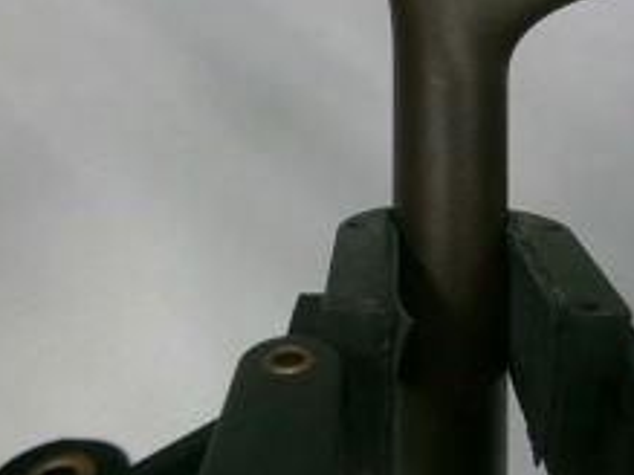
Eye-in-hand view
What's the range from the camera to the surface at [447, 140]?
~8.0 cm.
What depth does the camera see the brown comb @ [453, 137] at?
~7.9 cm.
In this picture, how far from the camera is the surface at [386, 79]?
~24.3 cm.
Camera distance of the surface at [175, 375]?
~21.0 cm.
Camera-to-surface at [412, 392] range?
~8.2 cm.
